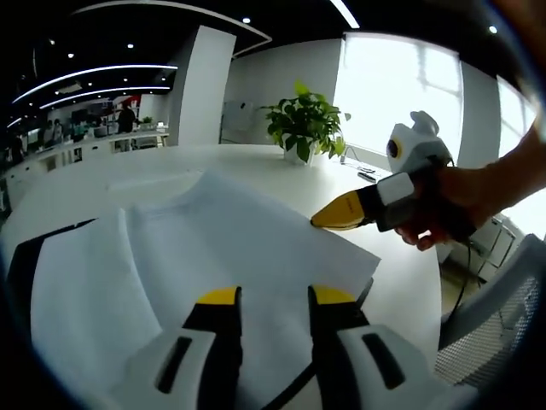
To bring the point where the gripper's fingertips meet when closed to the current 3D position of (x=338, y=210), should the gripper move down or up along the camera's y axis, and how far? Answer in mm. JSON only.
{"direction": "up", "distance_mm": 54}

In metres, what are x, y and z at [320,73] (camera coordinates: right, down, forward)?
(0.662, -1.936, 2.057)

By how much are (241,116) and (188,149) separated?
2.55 m

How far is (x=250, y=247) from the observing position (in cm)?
17.2

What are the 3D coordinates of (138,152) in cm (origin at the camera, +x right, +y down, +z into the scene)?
(-64.9, -25.0, 64.5)

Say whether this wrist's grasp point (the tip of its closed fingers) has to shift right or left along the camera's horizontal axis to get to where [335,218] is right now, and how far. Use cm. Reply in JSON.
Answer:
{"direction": "right", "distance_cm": 4.9}

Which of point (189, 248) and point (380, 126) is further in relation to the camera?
point (380, 126)

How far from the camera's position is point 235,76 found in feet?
10.20

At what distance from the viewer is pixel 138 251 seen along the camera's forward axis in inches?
5.72

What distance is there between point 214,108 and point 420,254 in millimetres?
3015

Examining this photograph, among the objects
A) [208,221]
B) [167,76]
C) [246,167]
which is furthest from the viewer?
[167,76]

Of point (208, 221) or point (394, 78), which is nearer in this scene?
point (208, 221)

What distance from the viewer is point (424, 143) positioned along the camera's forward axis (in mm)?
126

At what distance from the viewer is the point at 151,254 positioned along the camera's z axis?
0.482ft

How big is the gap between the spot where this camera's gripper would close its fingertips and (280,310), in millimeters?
27

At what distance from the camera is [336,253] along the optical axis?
0.14 meters

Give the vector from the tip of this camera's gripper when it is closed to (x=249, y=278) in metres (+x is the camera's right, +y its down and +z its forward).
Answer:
(-0.026, 0.007, 0.034)

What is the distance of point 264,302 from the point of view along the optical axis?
13.0 centimetres

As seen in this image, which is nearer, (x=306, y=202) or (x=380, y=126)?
(x=306, y=202)

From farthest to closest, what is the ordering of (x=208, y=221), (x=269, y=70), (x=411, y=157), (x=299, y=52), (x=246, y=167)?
(x=269, y=70), (x=299, y=52), (x=246, y=167), (x=208, y=221), (x=411, y=157)

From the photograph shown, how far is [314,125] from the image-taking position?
60.7cm

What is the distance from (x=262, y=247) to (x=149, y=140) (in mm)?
3874

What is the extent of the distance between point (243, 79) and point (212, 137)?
1549 mm

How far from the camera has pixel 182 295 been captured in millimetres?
119

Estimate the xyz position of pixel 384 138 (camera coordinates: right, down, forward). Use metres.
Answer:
(1.331, -0.808, 1.793)

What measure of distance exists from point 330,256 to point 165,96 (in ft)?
23.64

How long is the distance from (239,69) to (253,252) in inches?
165.22
